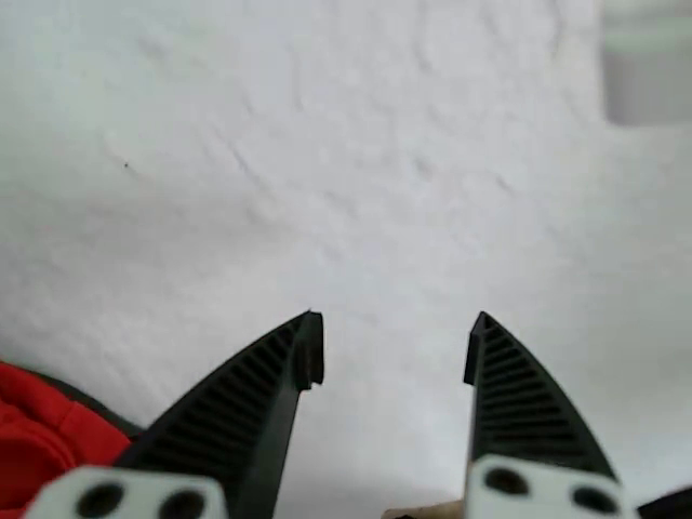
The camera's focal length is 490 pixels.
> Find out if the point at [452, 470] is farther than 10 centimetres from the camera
yes
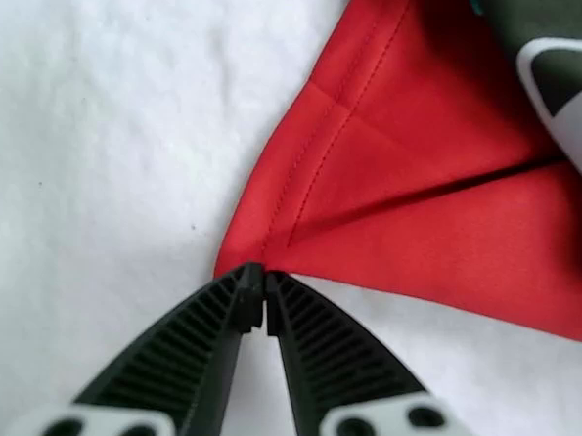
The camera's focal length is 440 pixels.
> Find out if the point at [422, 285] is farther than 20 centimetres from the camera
no
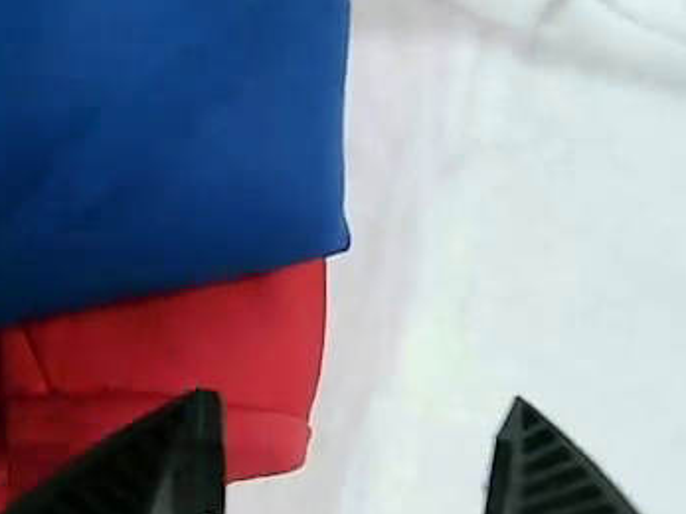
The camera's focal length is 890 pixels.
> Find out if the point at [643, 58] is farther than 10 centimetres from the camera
yes
